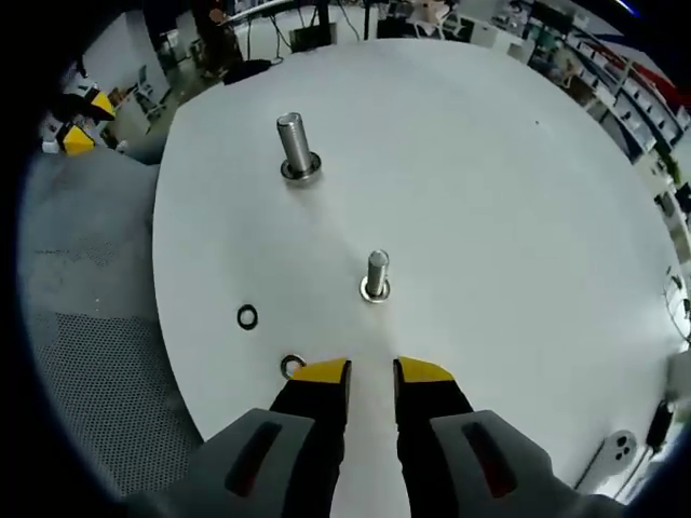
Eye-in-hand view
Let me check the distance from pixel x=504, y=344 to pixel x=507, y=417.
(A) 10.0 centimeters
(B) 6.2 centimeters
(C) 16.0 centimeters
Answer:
B
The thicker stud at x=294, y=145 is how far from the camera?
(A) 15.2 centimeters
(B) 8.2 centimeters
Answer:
A
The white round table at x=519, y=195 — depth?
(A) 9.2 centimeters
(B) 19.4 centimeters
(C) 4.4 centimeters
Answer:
B
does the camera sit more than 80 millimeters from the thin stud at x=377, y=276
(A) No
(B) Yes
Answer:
B
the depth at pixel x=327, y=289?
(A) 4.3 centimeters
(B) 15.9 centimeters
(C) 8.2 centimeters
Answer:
B
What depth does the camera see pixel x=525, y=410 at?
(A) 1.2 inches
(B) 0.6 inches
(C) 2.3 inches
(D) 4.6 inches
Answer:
D
